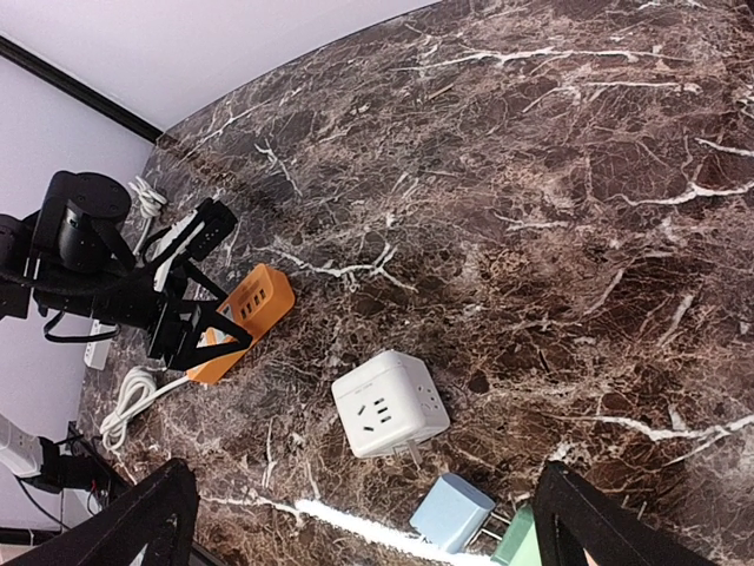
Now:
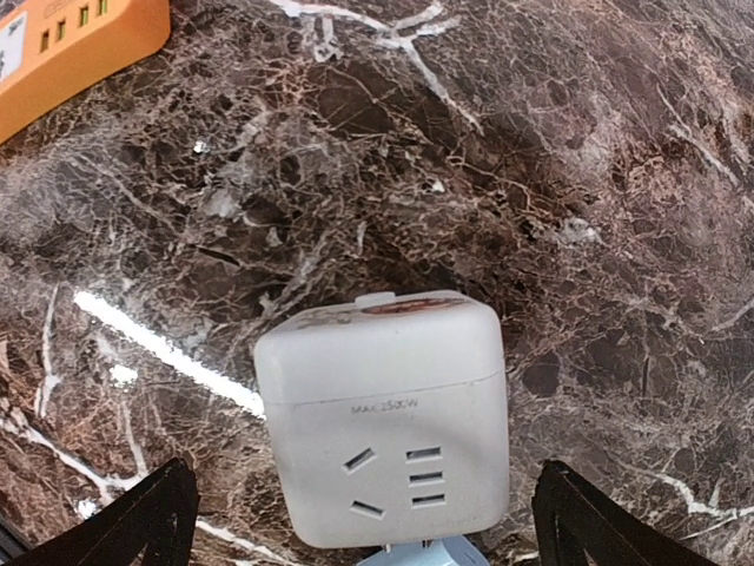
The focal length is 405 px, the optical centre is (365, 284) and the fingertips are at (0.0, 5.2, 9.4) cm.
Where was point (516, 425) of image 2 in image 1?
[475, 411]
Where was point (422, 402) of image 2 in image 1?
[373, 383]
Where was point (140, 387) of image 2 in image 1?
[313, 450]
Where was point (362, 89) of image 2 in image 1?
[370, 296]
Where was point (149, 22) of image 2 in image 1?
[284, 296]
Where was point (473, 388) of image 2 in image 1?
[388, 372]
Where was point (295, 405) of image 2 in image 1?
[339, 398]
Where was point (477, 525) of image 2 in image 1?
[404, 426]
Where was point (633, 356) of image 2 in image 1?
[528, 354]
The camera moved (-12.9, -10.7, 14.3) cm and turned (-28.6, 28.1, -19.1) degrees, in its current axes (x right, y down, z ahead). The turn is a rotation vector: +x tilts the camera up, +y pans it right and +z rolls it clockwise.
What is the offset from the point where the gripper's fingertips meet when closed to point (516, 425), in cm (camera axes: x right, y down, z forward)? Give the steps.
Match in image 1: (475, 411)
Lens distortion: significant, but it mostly cancels in the depth
Corrected for the turn = (475, 411) rotated by (28.6, -28.1, 19.1) degrees = (259, 198)
Disparity in x = 259 - 516 = -257 px
Pixels from centre = 259 - 365 = -106 px
Depth = (focal length * move right - pixels from centre * move ahead) / disparity = (405 * (-12.9) - (-106) * 14.3) / (-257) = (-5224.5 - (-1515.8)) / (-257) = -3708.7 / (-257) = 14.4 cm
Right of the camera: about 5.9 cm
Down from the camera: about 5.5 cm
Offset = (right, down, depth) - fingertips = (5.9, 5.5, 14.4) - (0.0, 5.2, 9.4) = (5.9, 0.3, 5.0) cm
Would closing now pinch that exact spot? no
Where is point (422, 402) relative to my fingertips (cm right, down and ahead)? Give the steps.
Match in image 1: (373, 383)
Lens distortion: small
Corrected for the turn = (373, 383) rotated by (28.6, -28.1, 19.1) degrees = (156, 134)
Disparity in y = 134 - 402 = -268 px
Pixels from centre = 134 - 284 = -150 px
Depth = (focal length * move down - pixels from centre * move ahead) / disparity = (405 * (-10.7) - (-150) * 14.3) / (-268) = (-4333.5 - (-2145)) / (-268) = -2188.5 / (-268) = 8.2 cm
Right of the camera = (x - centre x) * depth / focal length = (422 - 365) * 8.2 / 405 = 1.2 cm
Down from the camera = (y - centre y) * depth / focal length = (402 - 284) * 8.2 / 405 = 2.4 cm
Offset = (right, down, depth) - fingertips = (1.2, 2.4, 8.2) - (0.0, 5.2, 9.4) = (1.2, -2.8, -1.2) cm
Would closing now pinch that exact spot? no
